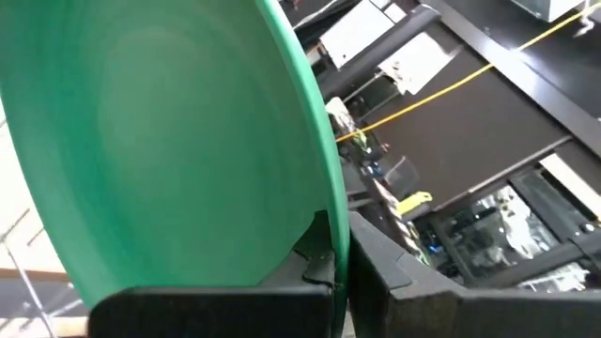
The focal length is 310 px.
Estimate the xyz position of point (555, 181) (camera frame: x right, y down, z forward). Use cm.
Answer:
(222.3, 8.4, 264.8)

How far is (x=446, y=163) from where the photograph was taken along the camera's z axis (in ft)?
10.031

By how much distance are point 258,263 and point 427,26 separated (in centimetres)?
199.4

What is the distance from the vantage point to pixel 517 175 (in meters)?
2.803

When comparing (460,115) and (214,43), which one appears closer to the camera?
(214,43)

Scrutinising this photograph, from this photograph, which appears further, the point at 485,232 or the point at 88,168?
the point at 485,232

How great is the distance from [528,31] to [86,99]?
12.905ft

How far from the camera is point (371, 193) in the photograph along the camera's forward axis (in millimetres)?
2014

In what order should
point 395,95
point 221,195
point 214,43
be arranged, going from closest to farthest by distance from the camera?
point 214,43 < point 221,195 < point 395,95

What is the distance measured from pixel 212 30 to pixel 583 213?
134.34 inches

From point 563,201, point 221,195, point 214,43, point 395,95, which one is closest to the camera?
point 214,43

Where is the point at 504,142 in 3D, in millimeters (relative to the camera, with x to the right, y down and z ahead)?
(1912, -284, 2857)

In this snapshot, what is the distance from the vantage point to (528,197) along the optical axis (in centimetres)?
273.2

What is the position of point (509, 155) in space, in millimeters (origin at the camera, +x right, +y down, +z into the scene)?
(1930, -157, 2818)

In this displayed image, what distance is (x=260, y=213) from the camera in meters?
0.134

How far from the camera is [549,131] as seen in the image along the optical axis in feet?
8.892

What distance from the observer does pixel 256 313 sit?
0.116ft

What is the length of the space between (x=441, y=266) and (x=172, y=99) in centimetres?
332.5

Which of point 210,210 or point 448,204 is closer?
point 210,210

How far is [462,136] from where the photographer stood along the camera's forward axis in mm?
3045

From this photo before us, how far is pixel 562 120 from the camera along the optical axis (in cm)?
268.0

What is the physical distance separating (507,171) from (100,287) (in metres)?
3.315

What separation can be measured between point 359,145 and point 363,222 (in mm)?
2375
